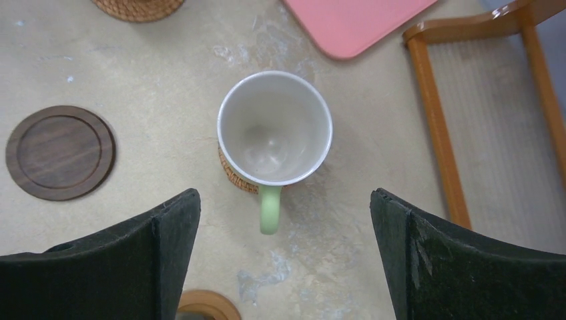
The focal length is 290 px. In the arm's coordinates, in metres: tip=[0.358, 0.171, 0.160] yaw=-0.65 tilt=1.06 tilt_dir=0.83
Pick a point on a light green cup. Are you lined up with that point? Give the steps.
Light green cup: at (273, 126)
Going straight down, the gripper lands at: (272, 199)
Gap right in the image: about 0.008 m
Gap up in the image: about 0.071 m
Image right, in the arm's axes = (cos(yaw), sin(yaw)) = (cos(-0.65), sin(-0.65)) = (0.796, -0.605)
Image up, in the arm's axes = (-sin(yaw), cos(yaw)) = (0.605, 0.796)
Move = gap right * image right + gap up * image up = 0.008 * (0.796, -0.605) + 0.071 * (0.605, 0.796) = (0.049, 0.052) m
Goal = tip + move = (0.358, 0.171) + (0.049, 0.052) = (0.407, 0.223) m
Distance to move = sqrt(0.049^2 + 0.052^2) = 0.071 m
Lined up (within 0.02 m)? 0.071 >= 0.02, so no
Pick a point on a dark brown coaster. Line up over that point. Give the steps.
Dark brown coaster: at (61, 146)
Going straight down, the gripper lands at: (272, 199)
Gap right in the image: about -0.189 m
Gap up in the image: about 0.052 m
Image right, in the arm's axes = (cos(yaw), sin(yaw)) = (cos(-0.65), sin(-0.65)) = (0.796, -0.605)
Image up, in the arm's axes = (-sin(yaw), cos(yaw)) = (0.605, 0.796)
Move = gap right * image right + gap up * image up = -0.189 * (0.796, -0.605) + 0.052 * (0.605, 0.796) = (-0.119, 0.156) m
Goal = tip + move = (0.358, 0.171) + (-0.119, 0.156) = (0.239, 0.327) m
Distance to move = sqrt((-0.119)^2 + 0.156^2) = 0.196 m
Lined up before moving (within 0.02 m)? 0.196 >= 0.02, so no
